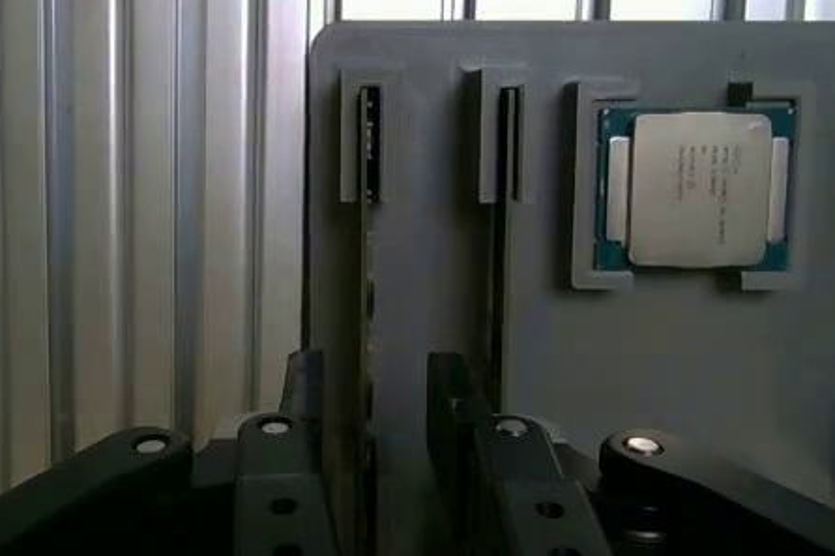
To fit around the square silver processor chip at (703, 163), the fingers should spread 37 millimeters.
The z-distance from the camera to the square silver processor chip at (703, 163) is 197 millimeters.
